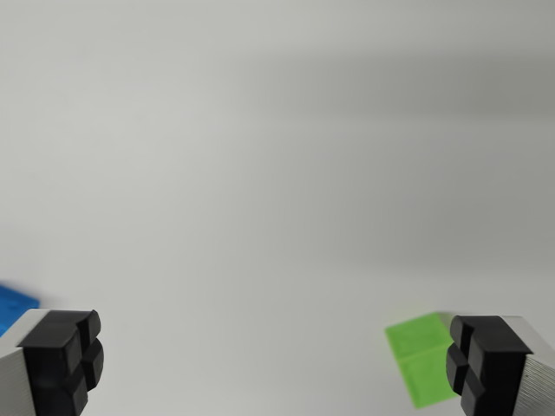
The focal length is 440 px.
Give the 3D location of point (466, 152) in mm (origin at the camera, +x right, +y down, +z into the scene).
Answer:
(161, -50, 390)

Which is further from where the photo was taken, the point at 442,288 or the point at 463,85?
the point at 442,288

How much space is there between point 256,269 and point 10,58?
0.284 metres

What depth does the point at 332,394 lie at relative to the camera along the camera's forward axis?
1.523ft

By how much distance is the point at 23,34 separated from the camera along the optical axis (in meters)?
0.373

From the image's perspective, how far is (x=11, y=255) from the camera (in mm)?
429

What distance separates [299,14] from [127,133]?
181mm

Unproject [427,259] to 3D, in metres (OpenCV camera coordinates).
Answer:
(0.136, 0.048, 0.419)

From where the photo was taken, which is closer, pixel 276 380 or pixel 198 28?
pixel 198 28

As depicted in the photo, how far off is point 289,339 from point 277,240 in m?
0.107

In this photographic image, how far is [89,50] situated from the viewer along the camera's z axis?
37.5 centimetres

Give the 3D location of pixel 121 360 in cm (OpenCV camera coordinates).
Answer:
(-16.9, 15.8, 45.9)

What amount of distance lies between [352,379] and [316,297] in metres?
0.100

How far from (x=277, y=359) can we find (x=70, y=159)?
0.279m

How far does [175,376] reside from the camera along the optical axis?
18.24 inches

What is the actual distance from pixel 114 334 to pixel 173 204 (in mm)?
156

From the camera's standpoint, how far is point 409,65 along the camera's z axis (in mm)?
371

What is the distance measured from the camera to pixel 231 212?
41.1 cm

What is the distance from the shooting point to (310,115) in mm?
385

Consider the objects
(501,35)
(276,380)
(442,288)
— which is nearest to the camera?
(501,35)

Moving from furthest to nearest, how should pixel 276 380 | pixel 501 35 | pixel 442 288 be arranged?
pixel 276 380 > pixel 442 288 > pixel 501 35

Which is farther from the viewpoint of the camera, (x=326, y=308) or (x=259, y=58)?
(x=326, y=308)

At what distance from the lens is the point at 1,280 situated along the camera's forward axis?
0.437 m
